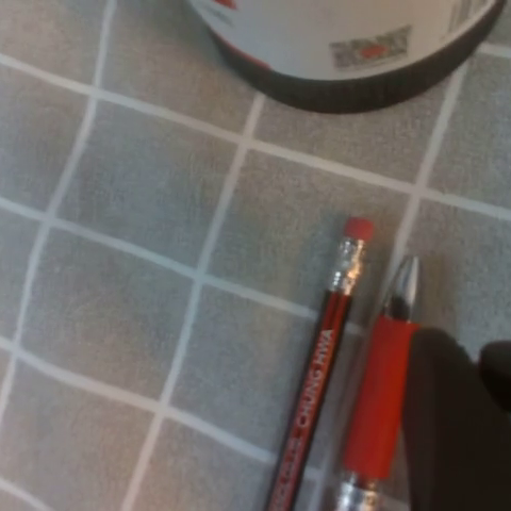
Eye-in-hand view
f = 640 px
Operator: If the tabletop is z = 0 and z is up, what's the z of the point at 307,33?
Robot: 52mm
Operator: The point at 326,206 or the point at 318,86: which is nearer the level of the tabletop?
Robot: the point at 326,206
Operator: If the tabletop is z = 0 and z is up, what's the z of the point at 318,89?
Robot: 20mm
